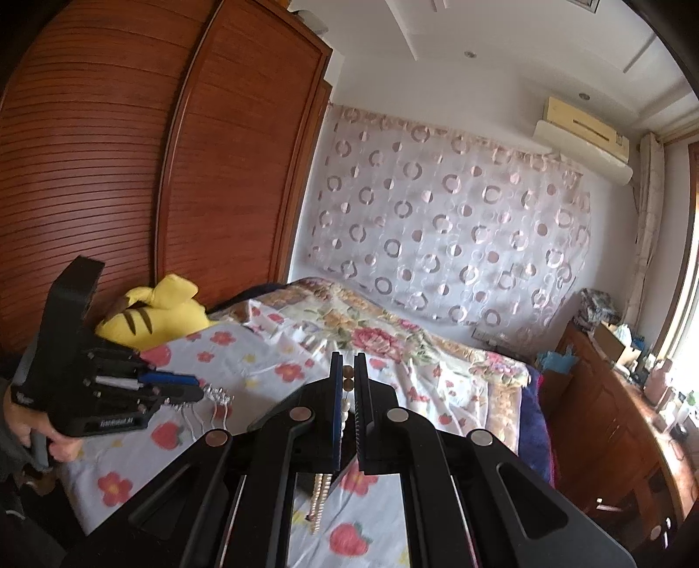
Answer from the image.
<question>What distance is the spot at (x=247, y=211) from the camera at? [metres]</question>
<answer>1.108</answer>
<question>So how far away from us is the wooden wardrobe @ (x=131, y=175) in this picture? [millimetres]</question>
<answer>578</answer>
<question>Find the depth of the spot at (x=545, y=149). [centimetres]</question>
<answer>138.0</answer>
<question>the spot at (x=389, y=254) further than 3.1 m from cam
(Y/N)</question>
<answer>N</answer>
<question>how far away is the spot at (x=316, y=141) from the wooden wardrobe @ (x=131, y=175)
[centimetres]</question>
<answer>184.9</answer>
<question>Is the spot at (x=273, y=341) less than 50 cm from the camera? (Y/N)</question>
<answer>N</answer>
